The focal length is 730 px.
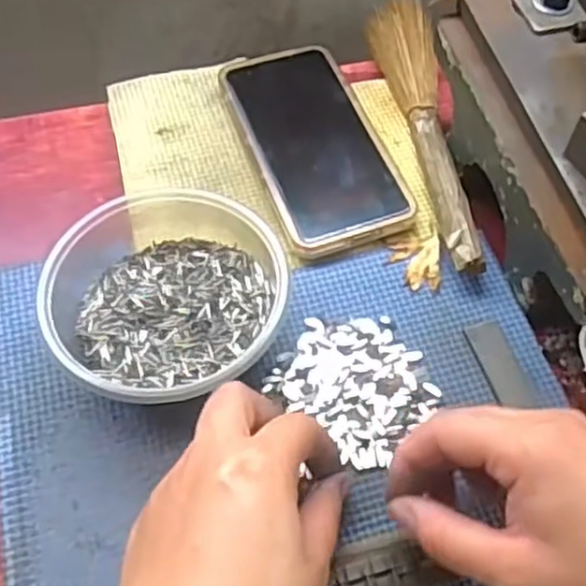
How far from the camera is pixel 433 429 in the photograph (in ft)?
0.922

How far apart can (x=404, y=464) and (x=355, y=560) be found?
5.6 centimetres

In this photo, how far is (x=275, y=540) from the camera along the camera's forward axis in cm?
25.7

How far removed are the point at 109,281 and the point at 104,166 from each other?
0.111 m

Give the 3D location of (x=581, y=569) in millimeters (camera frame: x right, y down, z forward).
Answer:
(99, 95, 245)

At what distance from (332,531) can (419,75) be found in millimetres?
306

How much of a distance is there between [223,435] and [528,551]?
123 mm

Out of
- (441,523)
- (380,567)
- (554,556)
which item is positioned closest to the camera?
(554,556)

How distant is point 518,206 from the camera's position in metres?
0.366

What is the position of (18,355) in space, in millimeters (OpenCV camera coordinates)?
(-139, 31, 382)

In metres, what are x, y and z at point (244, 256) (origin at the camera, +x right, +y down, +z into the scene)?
(-0.025, -0.019, 0.383)

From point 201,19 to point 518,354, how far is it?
438mm

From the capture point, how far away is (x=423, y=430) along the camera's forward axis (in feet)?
0.936

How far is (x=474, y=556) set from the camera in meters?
0.266

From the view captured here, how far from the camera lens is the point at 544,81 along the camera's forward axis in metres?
0.374

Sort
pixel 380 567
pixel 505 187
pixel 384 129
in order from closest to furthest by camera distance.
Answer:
pixel 380 567 < pixel 505 187 < pixel 384 129

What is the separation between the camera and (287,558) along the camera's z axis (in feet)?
0.848

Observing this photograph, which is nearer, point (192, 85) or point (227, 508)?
point (227, 508)

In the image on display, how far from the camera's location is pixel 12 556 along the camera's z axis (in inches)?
13.02

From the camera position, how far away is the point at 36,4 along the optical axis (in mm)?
623

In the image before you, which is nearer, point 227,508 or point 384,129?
point 227,508

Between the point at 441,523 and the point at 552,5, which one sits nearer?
the point at 441,523

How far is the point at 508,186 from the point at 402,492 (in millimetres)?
171
